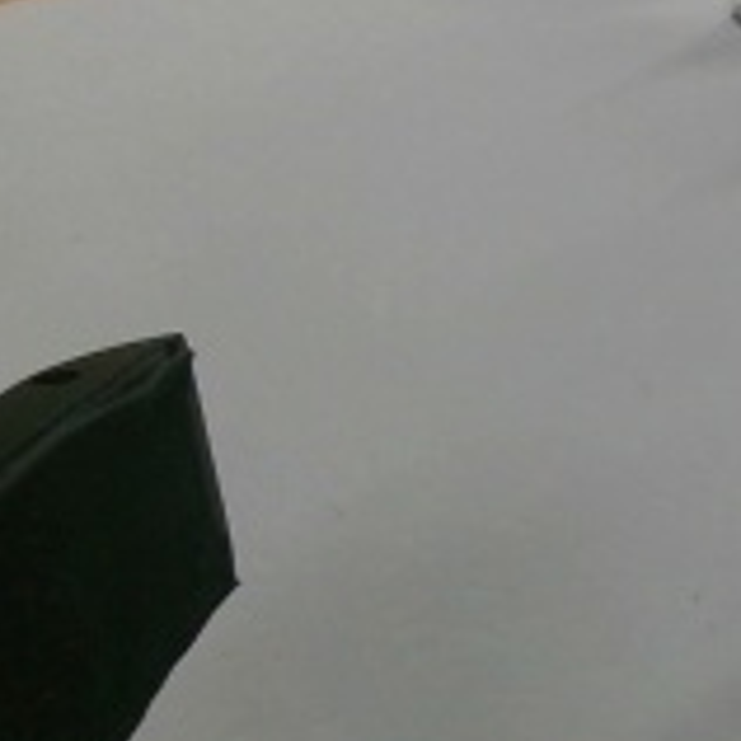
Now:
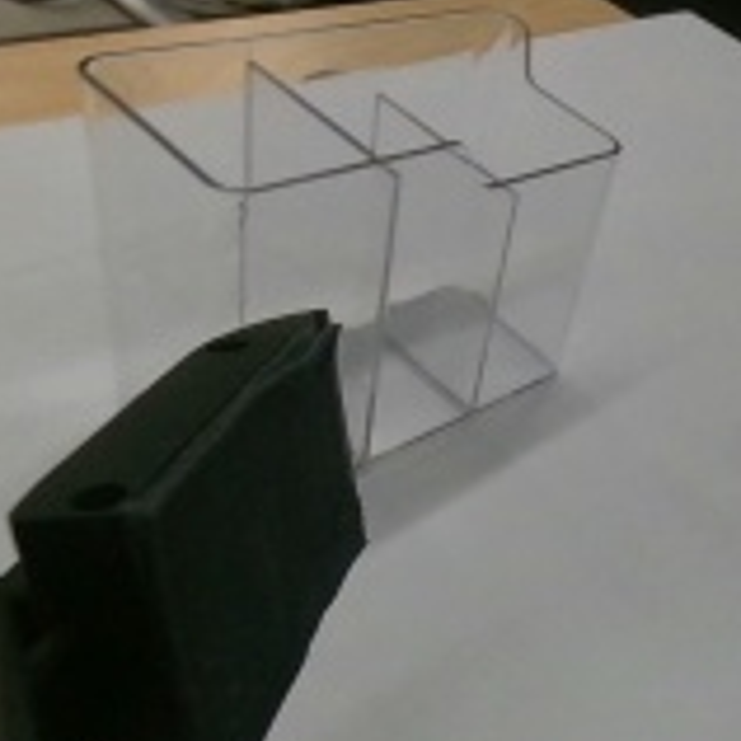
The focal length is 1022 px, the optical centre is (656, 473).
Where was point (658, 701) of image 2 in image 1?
out of view
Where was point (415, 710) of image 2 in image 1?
out of view
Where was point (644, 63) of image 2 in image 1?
out of view
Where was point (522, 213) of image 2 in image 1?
out of view
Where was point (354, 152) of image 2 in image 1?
out of view
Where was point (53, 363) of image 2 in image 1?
out of view
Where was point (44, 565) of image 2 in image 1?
on the gripper
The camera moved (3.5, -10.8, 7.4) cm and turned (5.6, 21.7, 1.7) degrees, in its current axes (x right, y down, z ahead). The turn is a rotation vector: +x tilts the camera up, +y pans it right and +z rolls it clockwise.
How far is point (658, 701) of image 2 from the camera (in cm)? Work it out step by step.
Match in image 1: out of view, so can't triangulate
Depth ≈ 26.5 cm
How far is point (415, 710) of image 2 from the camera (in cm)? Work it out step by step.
Match in image 1: out of view, so can't triangulate
Depth ≈ 24.5 cm
